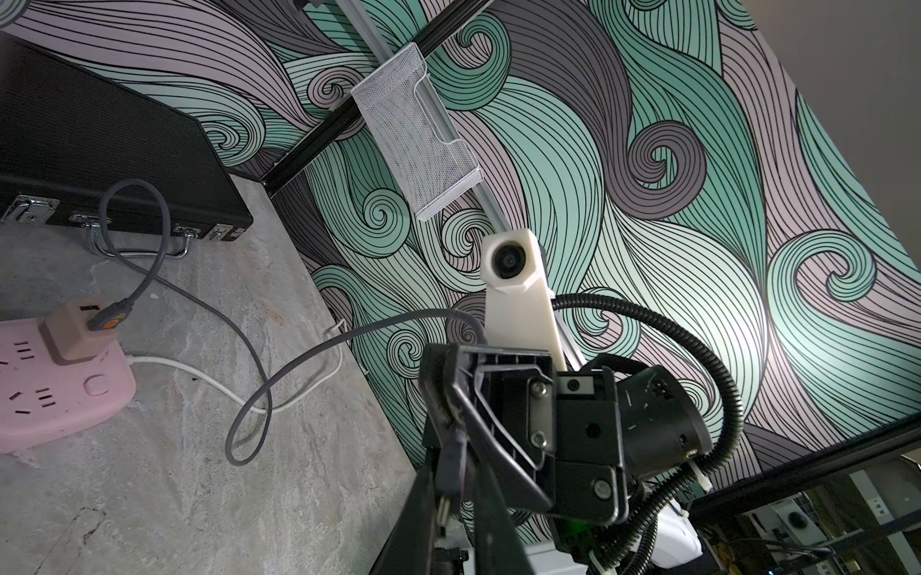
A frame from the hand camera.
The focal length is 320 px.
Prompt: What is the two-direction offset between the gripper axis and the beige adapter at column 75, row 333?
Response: left by 12.5 in, down by 2.4 in

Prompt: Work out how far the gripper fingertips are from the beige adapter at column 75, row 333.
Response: 14.3 in

